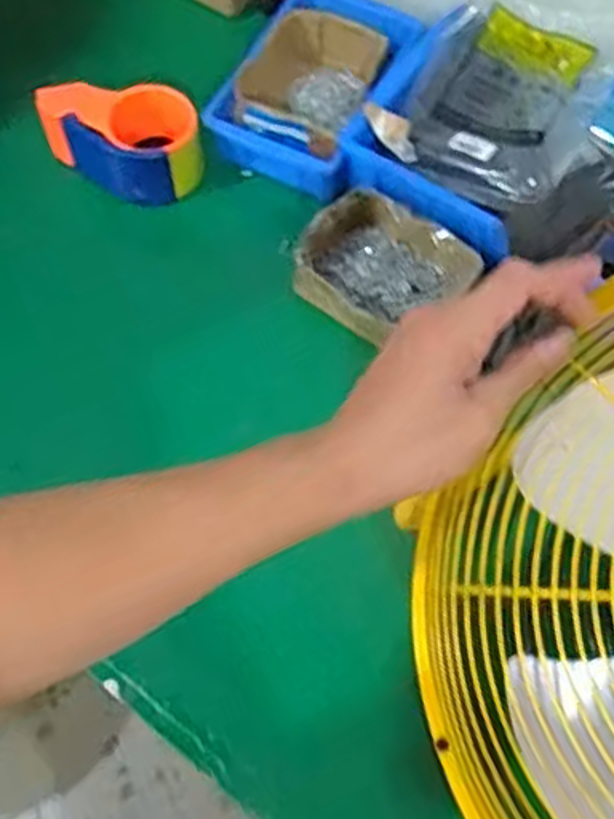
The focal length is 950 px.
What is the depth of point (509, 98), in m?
0.808
